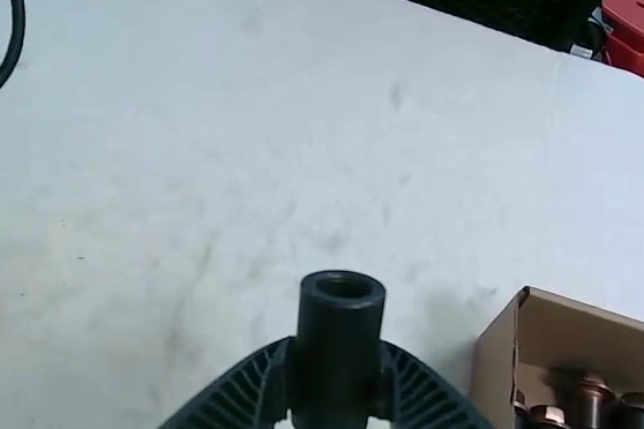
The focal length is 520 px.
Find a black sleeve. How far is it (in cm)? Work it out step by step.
Pixel: (337, 339)
Opposite edges: (285, 358), (383, 355)
Size in pixels = sqrt((383 - 285)^2 + (358 - 355)^2) = 98 px
Real size: about 2.4 cm
Distance from the camera = focal length * real size / size in pixels = 520 * 2.4 / 98 = 12.7 cm
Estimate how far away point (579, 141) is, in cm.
36.6
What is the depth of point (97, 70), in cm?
30.8
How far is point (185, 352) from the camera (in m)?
0.223
